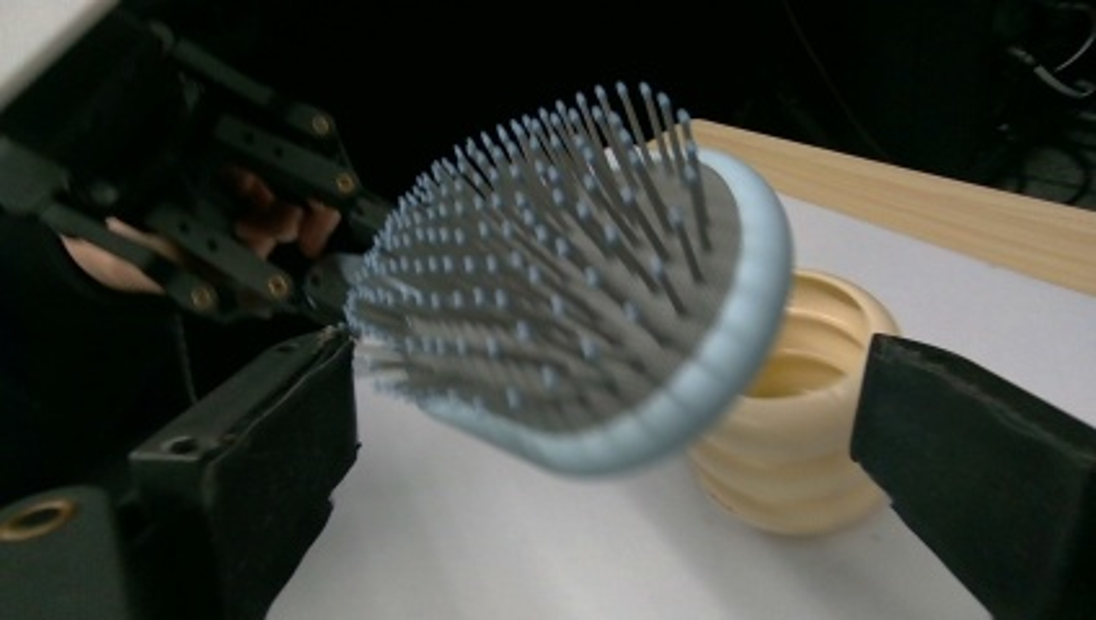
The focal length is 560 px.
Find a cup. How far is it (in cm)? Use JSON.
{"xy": [787, 427], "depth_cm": 21.7}
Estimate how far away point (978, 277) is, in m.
0.346
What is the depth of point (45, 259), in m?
0.242
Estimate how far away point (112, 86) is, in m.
0.164
